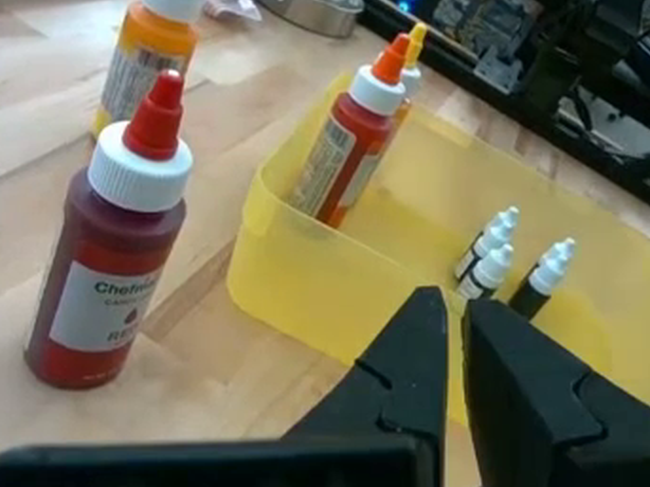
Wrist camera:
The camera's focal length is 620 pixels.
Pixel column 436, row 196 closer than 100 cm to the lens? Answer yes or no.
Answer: yes
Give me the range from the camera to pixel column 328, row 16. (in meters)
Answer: Around 0.662 m.
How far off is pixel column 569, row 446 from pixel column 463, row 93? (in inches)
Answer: About 30.0 in apart.
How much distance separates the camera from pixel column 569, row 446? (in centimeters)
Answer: Looks like 5.8 cm.
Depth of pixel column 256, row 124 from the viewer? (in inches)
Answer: Somewhere near 18.1 in.
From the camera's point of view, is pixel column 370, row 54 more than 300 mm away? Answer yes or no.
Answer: yes
